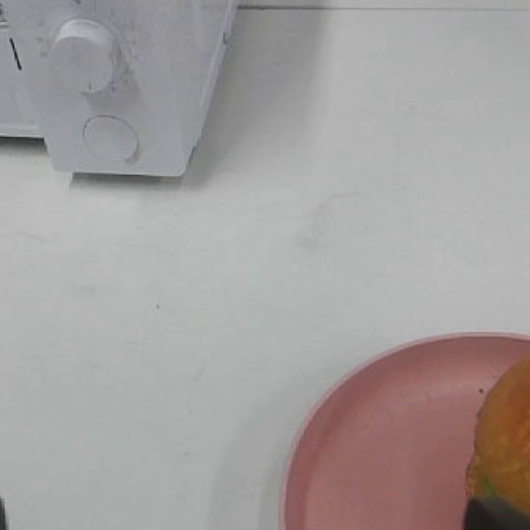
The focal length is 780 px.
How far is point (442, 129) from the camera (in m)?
0.56
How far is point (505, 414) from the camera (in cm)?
31.1
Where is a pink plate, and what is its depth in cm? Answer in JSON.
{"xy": [373, 486], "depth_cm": 38.3}
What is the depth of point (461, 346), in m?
0.41
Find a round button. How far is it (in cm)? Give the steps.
Position in the image: (87, 55)
Edges: (62, 79), (109, 31)
Span in the image = √((109 - 62)² + (79 - 31)²) = 67 px
Physical span ≈ 3.9 cm
Depth = focal length × physical span / span in the image = 780 × 3.9 / 67 = 45.4 cm
